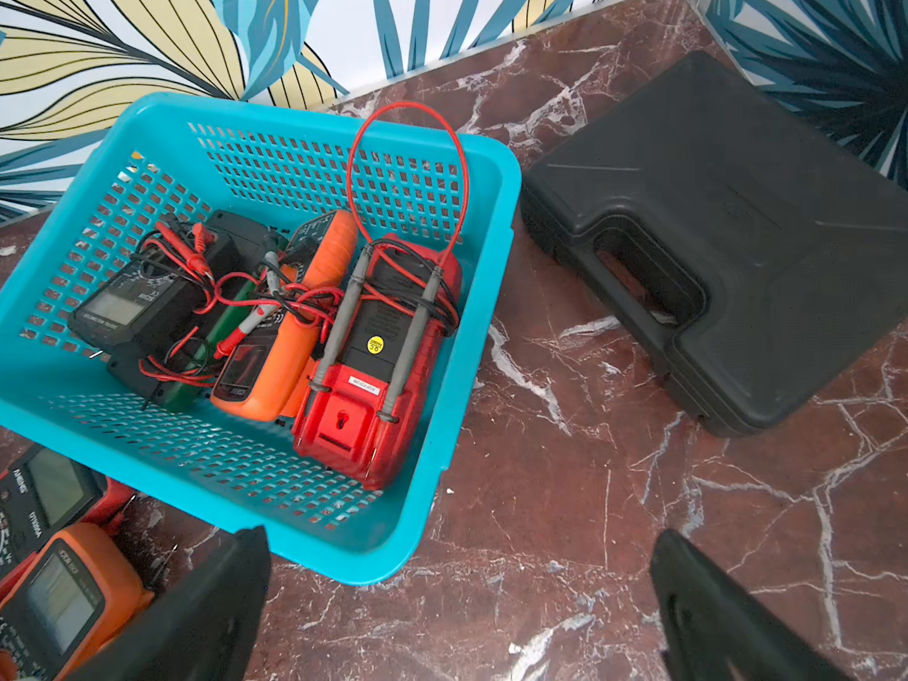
How far forward until the jaws are level with the orange multimeter at (75, 586), in metres? Answer in JSON. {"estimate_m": 0.108}
image from the wrist: is it up or down to get on the black carry case at (753, 249)
Answer in JSON. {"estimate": "up"}
wrist cam says up or down from the gripper's centerline for the orange multimeter at (75, 586)? Answer in JSON. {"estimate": "down"}
To center the gripper on the black carry case at (753, 249), go left or right? Answer in JSON. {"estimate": "right"}
Tell me the along-axis distance from the gripper's tips to the black carry case at (753, 249). Report lengths in metres. Answer in JSON. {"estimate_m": 0.194}
